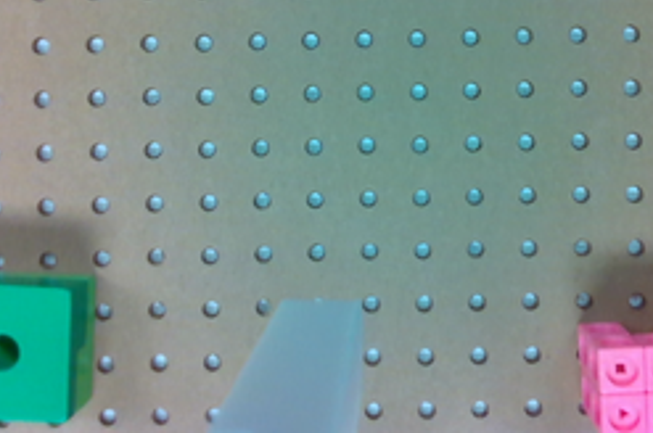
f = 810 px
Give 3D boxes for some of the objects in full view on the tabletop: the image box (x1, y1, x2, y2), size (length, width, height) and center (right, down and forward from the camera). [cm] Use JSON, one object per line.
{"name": "pink plastic block", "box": [579, 322, 629, 370], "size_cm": [2.6, 1.3, 1.7], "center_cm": [12.5, 5.5, 38.0]}

